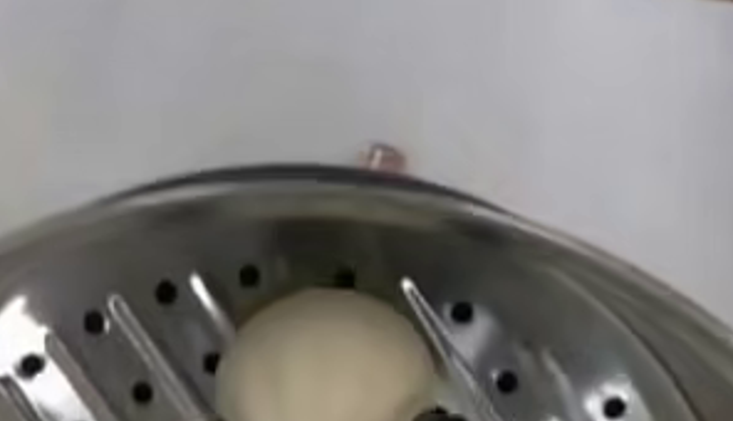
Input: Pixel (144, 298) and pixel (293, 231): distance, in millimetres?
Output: approximately 51 millimetres
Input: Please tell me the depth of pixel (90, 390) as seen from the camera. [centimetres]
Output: approximately 24.7 centimetres
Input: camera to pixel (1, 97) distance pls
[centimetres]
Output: approximately 35.6 centimetres
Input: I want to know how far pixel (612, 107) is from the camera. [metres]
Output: approximately 0.387 metres
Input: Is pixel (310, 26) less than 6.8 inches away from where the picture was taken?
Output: no
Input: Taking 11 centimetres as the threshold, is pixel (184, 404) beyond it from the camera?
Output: yes
